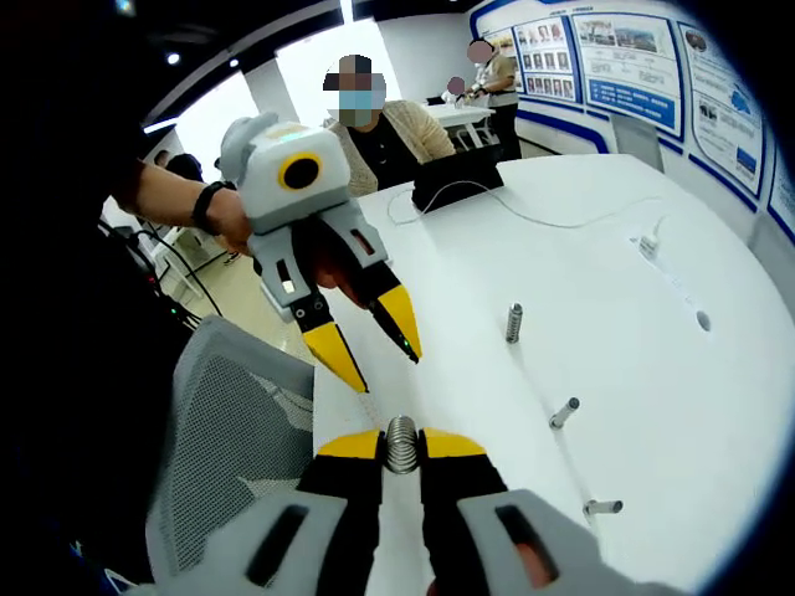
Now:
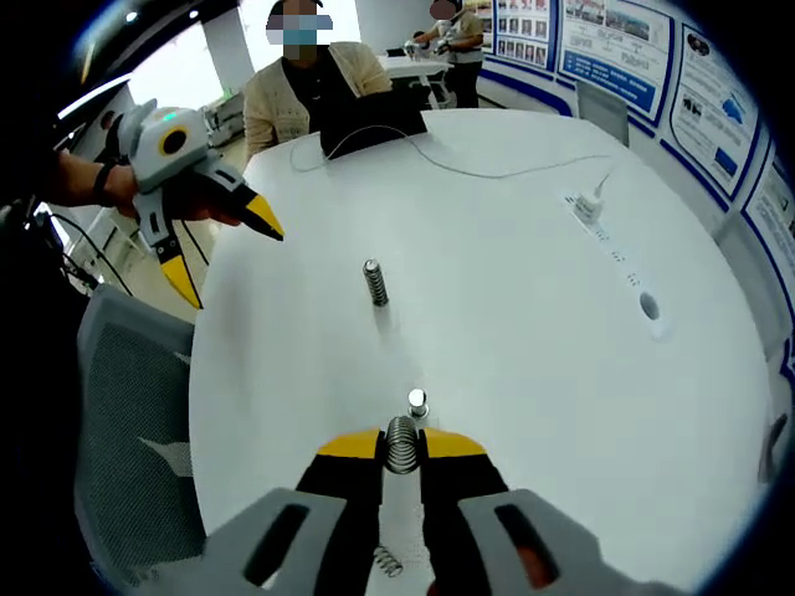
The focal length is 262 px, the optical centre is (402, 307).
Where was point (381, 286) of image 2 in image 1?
[517, 326]
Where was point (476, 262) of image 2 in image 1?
[577, 303]
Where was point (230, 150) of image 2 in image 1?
hidden
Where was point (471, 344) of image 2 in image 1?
[585, 368]
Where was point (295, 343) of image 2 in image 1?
[438, 378]
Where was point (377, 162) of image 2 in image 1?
[470, 216]
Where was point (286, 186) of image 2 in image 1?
[388, 237]
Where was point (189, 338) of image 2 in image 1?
[307, 375]
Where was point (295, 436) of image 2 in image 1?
hidden
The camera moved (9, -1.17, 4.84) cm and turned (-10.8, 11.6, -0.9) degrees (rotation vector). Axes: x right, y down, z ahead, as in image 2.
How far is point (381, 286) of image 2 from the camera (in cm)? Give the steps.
In image 1: (517, 326)
Lens distortion: too large to triangulate
Depth ≈ 24.0 cm
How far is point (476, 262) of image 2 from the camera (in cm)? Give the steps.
In image 1: (577, 303)
Lens distortion: too large to triangulate
Depth ≈ 28.4 cm
